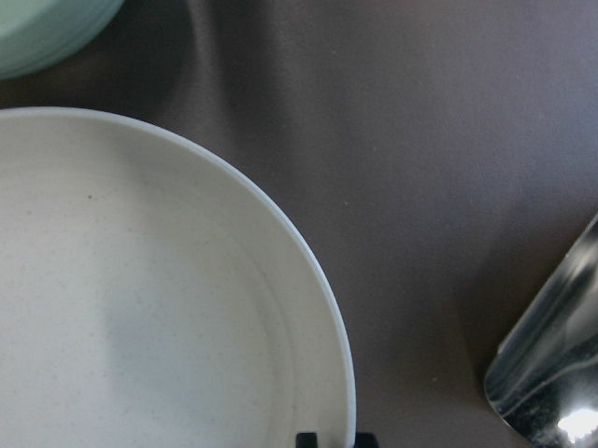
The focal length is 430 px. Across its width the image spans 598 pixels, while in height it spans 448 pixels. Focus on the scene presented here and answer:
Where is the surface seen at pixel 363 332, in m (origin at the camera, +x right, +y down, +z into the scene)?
(0.026, 0.044, 0.173)

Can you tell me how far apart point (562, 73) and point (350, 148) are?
9.9 centimetres

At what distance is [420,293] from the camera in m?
0.175

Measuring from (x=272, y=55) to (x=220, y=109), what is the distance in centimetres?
3.2

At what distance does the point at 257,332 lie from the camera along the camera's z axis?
169mm

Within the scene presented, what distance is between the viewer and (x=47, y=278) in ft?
0.553

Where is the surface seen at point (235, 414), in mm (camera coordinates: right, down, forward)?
(-25, 75, 168)

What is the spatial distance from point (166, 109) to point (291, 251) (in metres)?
0.081

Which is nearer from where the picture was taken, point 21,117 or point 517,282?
point 21,117

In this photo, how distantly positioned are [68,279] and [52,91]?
78 millimetres

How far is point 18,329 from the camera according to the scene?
0.166 m

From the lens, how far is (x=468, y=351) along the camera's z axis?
0.568ft

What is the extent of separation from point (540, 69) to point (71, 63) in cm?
19.9

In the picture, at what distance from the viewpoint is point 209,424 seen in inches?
6.60

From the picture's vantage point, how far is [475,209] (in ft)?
0.588

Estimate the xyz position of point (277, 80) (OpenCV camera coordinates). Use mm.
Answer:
(-10, -60, 182)

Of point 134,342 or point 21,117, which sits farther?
point 134,342

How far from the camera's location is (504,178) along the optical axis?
0.181 metres

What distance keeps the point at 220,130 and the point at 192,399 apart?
10.8 cm

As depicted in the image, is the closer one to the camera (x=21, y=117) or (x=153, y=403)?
(x=21, y=117)

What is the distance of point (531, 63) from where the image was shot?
18.6 cm
